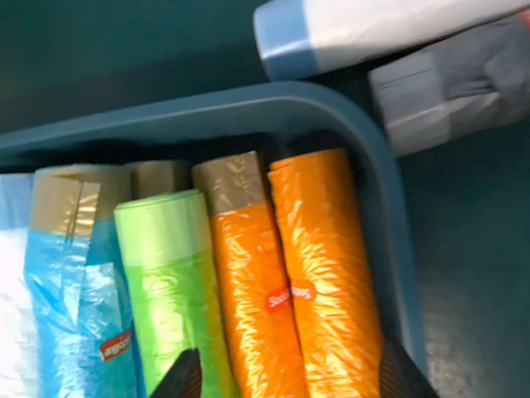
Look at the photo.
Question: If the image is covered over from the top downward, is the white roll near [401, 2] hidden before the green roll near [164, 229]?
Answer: yes

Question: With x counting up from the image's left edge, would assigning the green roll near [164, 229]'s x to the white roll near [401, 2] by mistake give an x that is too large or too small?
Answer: too small

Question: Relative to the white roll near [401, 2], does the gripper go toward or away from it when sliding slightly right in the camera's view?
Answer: toward

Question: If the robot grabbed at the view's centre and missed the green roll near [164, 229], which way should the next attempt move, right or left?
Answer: left

